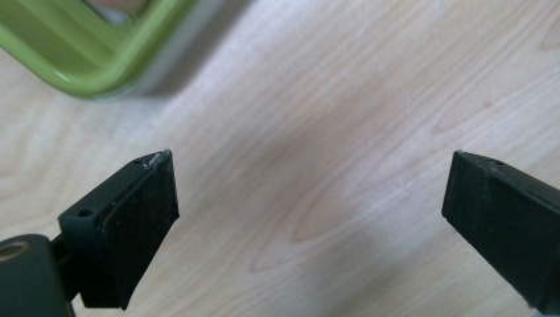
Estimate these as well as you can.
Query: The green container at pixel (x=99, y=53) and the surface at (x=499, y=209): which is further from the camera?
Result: green container at pixel (x=99, y=53)
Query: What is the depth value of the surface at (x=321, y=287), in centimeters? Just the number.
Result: 15
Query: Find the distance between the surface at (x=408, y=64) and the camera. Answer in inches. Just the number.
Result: 5
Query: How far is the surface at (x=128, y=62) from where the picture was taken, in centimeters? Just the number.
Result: 9
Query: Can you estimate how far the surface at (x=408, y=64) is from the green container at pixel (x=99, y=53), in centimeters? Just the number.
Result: 13
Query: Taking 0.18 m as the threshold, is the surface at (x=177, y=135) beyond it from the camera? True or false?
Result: False
